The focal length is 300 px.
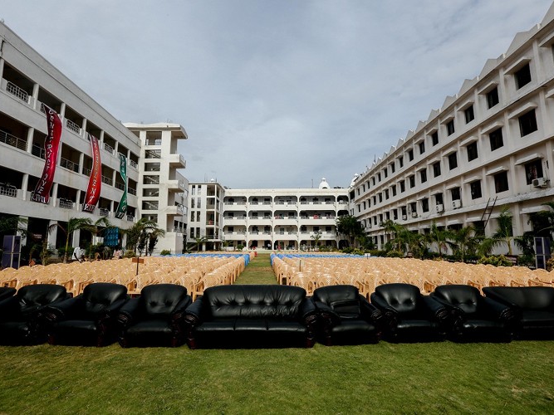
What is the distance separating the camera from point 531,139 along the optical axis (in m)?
17.6

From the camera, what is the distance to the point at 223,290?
19.6 ft

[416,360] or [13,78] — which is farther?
[13,78]

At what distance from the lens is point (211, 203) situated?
182 ft

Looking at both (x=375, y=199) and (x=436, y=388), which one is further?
(x=375, y=199)

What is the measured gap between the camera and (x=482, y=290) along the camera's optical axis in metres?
6.61

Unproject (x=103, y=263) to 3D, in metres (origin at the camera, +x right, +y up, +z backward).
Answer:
(-7.33, -2.36, -12.41)

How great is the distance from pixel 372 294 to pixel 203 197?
51293 mm

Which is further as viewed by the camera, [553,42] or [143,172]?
[143,172]

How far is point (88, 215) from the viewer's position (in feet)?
79.8

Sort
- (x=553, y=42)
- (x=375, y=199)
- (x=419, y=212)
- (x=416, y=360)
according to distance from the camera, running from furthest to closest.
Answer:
(x=375, y=199), (x=419, y=212), (x=553, y=42), (x=416, y=360)

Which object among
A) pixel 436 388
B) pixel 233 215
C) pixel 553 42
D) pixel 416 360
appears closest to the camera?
pixel 436 388

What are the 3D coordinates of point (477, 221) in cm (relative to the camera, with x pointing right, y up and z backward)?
(1438, -99, -2253)

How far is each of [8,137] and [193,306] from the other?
20.7 m

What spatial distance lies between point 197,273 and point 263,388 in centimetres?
592

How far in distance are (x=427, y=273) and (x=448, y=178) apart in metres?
18.9

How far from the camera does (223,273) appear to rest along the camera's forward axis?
379 inches

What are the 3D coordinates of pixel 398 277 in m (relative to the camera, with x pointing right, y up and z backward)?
(3.49, -2.03, -8.92)

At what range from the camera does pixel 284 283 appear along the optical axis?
12434 mm

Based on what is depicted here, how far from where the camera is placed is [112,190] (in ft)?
93.7

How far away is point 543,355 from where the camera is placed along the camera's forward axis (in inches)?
190

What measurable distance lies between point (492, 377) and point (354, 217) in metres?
47.0

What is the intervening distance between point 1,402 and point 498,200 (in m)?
24.3
